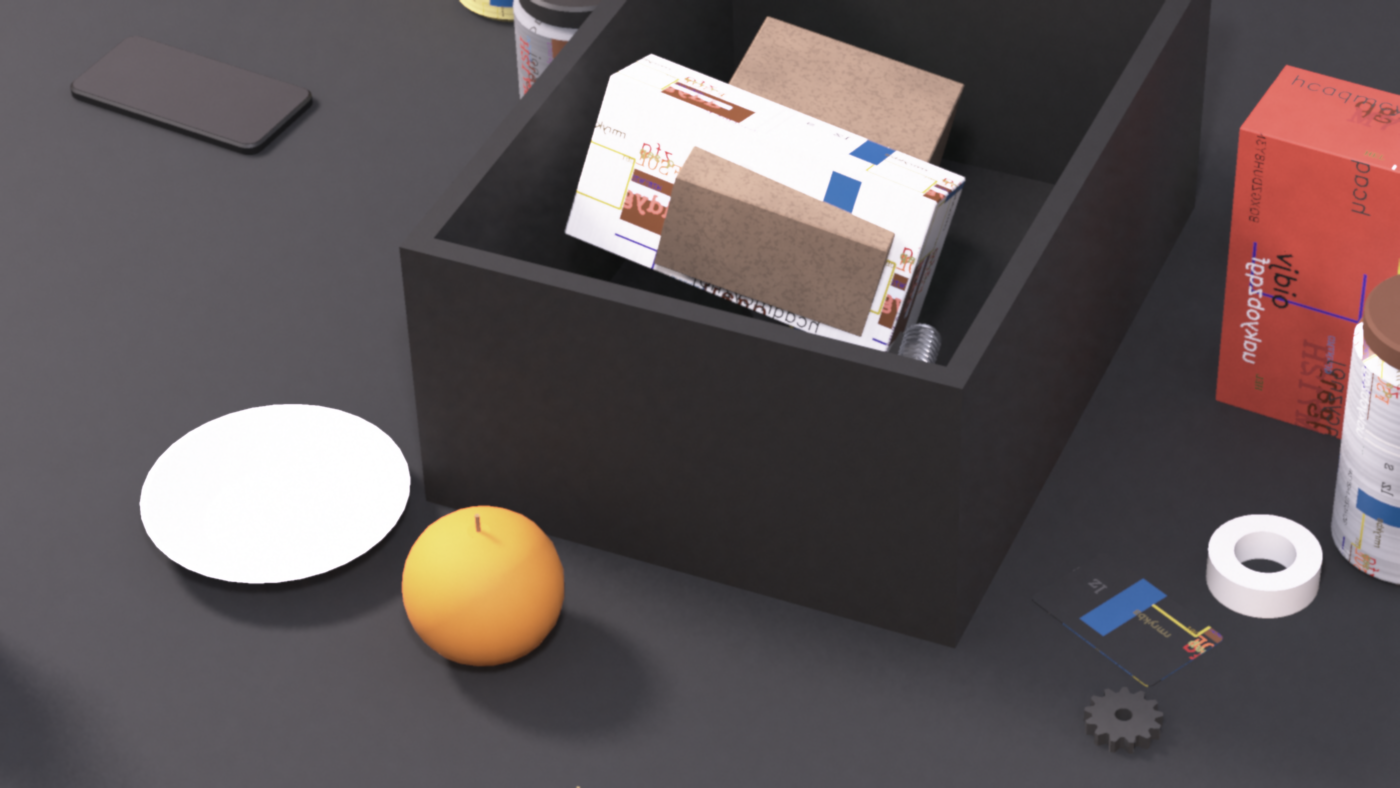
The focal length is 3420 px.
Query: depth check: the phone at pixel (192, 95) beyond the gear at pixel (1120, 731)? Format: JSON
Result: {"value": true}
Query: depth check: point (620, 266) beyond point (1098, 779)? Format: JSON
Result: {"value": true}
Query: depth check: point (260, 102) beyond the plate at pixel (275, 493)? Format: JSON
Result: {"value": true}
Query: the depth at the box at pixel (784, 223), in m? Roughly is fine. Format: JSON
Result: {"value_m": 1.7}
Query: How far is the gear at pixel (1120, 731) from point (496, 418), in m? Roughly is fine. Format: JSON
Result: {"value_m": 0.4}
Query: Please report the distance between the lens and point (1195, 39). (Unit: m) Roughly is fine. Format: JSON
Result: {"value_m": 1.9}
